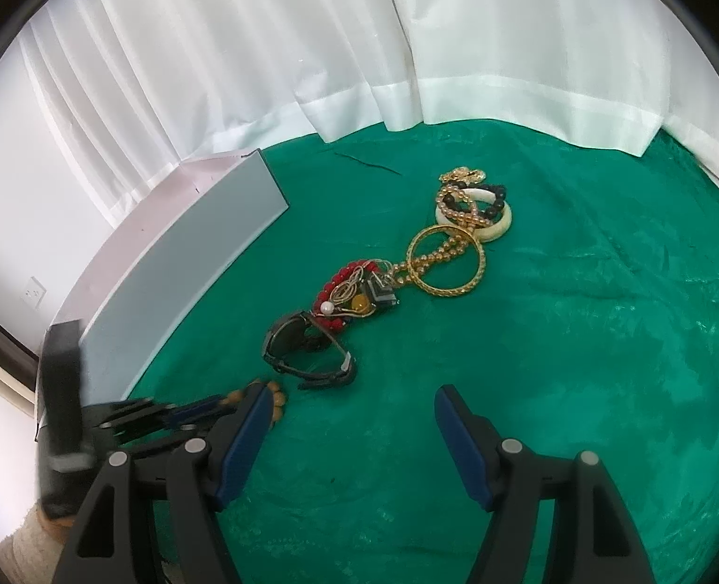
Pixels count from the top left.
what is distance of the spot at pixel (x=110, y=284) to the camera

It's about 16.7 inches away.

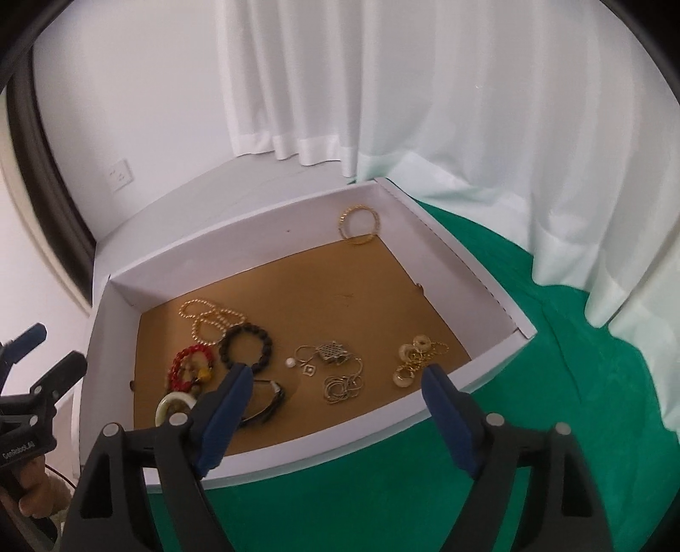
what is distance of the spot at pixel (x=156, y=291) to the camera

It's about 13.8 inches away.

